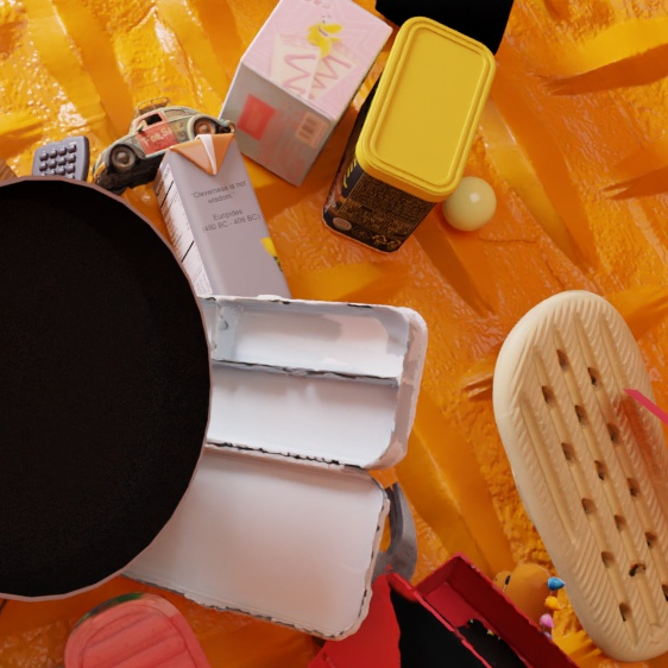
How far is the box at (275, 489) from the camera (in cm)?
64.0
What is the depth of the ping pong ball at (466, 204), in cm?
81.6
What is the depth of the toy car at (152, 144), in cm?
76.5
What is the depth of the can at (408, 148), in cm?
78.0
